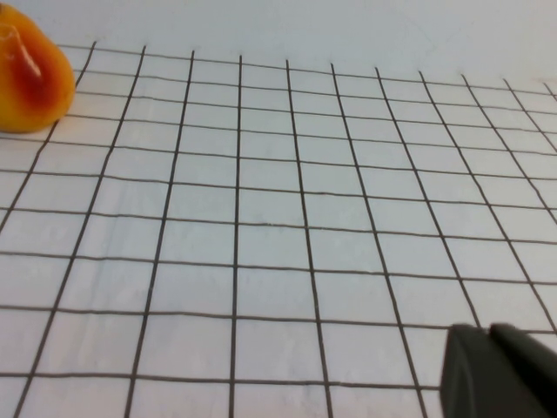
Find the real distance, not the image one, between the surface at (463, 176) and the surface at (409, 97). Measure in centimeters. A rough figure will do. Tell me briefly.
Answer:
Straight-line distance, the surface at (463, 176) to the surface at (409, 97): 12cm.
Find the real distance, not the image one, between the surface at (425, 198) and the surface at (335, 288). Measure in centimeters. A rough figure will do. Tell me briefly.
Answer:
Straight-line distance, the surface at (425, 198) to the surface at (335, 288): 13cm.
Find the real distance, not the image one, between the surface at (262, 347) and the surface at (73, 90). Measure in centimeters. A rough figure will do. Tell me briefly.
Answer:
Straight-line distance, the surface at (262, 347) to the surface at (73, 90): 26cm.
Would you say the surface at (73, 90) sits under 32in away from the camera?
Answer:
Yes
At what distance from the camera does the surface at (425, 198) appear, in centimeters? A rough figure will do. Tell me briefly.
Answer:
The surface at (425, 198) has a depth from the camera of 40cm.
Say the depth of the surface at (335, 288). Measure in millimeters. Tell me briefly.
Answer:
The range from the camera to the surface at (335, 288) is 325mm.
